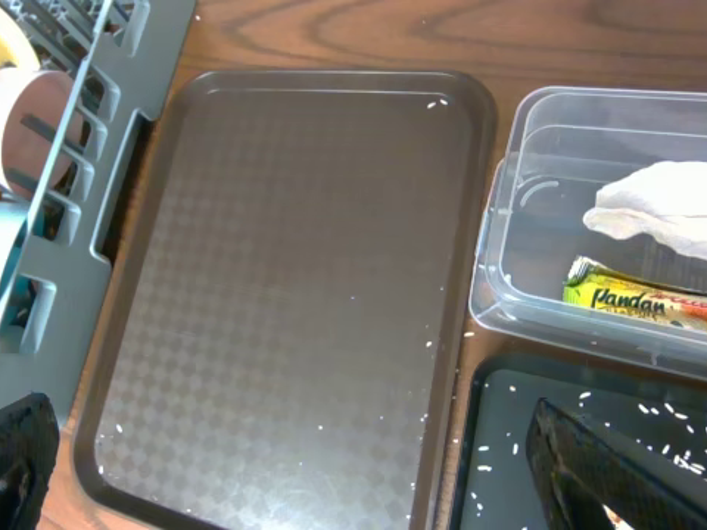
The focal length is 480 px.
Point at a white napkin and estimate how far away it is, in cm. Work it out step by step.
Location: (688, 203)
Edge pixels: (673, 247), (700, 162)
Span in the image = √((700 - 673)² + (247 - 162)²) = 89 px
Physical span ≈ 5.5 cm
Depth = focal length × physical span / span in the image = 480 × 5.5 / 89 = 29.7 cm
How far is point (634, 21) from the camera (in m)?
0.373
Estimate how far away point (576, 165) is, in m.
0.336
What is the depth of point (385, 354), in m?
0.363
